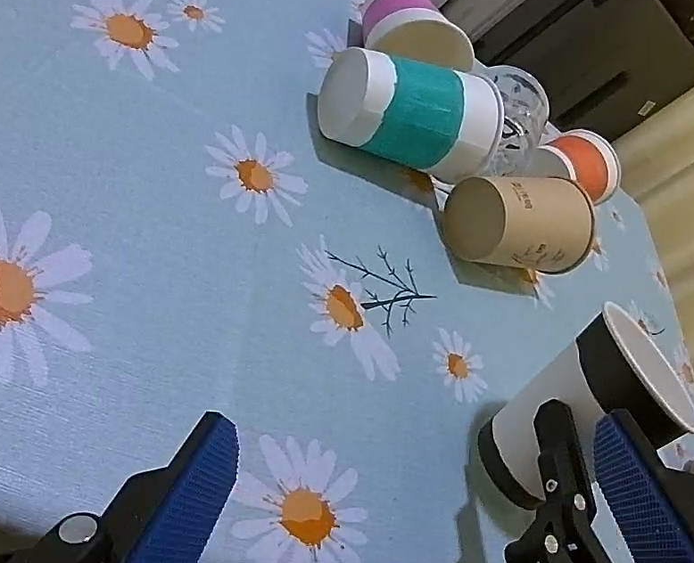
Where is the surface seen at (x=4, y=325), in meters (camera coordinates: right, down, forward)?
(-0.112, 0.014, 0.154)

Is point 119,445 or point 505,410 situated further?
point 505,410

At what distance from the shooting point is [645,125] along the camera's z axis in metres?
1.228

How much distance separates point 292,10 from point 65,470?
12.73 inches

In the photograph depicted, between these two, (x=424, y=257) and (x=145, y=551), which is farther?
(x=424, y=257)

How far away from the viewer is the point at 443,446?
0.829ft

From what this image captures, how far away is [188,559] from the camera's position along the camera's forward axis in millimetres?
88

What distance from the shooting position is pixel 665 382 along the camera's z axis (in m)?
0.214

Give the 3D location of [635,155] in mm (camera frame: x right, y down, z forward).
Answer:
(724, -324, 1236)

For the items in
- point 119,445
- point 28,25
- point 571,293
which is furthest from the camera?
point 571,293

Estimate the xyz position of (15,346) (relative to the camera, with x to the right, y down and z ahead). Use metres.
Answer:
(-0.108, 0.021, 0.154)

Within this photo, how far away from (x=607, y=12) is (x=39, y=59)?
46.91 inches

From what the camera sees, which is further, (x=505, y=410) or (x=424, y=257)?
(x=424, y=257)

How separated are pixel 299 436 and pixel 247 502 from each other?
36 mm

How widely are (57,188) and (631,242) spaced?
1.976 ft

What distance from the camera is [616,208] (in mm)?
618

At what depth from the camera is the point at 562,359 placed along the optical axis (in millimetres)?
230

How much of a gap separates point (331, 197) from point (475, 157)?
0.091 meters

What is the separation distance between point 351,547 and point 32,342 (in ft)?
0.450

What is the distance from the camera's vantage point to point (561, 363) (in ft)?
0.749

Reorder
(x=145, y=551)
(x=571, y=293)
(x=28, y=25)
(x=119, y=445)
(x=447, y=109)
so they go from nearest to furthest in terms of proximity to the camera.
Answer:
(x=145, y=551) → (x=119, y=445) → (x=28, y=25) → (x=447, y=109) → (x=571, y=293)

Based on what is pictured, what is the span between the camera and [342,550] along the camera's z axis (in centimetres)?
19.2

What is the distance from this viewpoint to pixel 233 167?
0.253 metres
